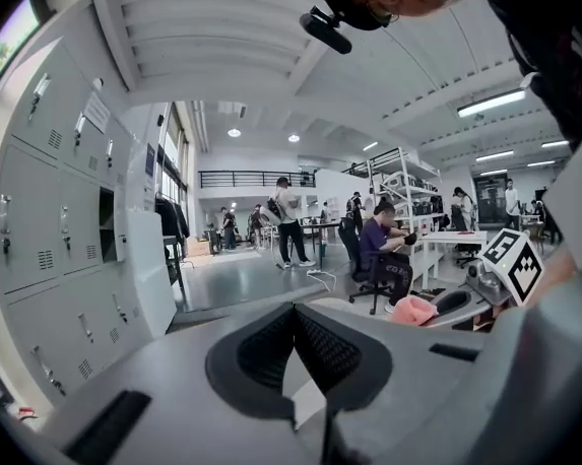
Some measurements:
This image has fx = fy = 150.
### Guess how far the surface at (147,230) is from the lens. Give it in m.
The camera is 0.95 m from the surface at (147,230).

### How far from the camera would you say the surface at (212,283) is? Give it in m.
The depth is 2.05 m.

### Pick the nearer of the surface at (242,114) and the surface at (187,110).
The surface at (187,110) is closest.

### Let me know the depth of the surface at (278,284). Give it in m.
1.92 m from the camera.

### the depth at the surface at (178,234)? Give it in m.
The camera is 2.20 m from the surface at (178,234).

